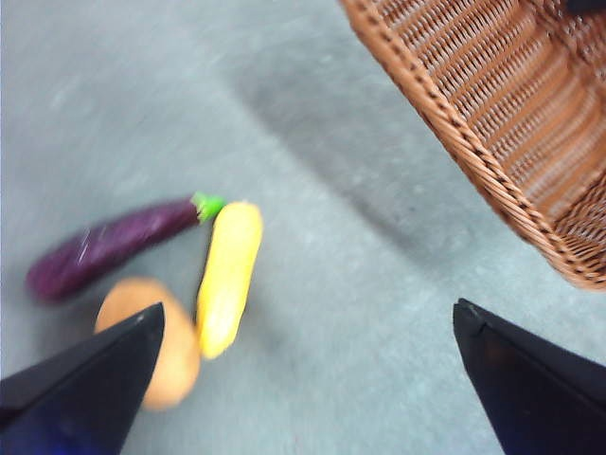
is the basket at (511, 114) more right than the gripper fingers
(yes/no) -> Yes.
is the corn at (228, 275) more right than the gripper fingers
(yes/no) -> No.
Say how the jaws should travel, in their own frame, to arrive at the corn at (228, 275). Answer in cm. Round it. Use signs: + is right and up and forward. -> (-7, -9, 20)
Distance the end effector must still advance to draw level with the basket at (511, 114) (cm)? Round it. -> 26
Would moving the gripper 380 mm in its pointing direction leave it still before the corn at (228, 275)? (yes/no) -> No.
